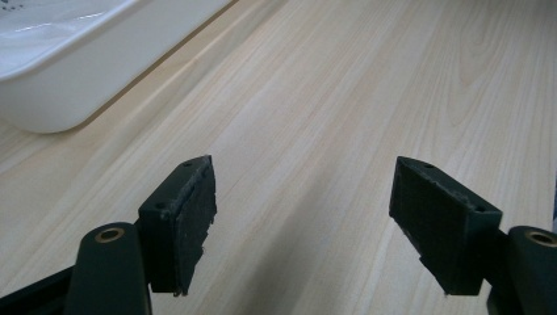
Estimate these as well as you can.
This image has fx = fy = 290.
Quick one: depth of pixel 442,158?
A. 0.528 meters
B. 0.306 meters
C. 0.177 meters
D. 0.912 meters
C.
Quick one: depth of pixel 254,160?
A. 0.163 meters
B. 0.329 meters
A.
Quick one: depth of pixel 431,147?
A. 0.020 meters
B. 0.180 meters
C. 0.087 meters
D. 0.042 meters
B.
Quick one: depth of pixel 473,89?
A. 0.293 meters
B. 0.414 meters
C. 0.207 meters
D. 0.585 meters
C.
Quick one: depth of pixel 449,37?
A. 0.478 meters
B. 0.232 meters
B.
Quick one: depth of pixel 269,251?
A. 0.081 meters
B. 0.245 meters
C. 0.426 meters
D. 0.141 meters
D.
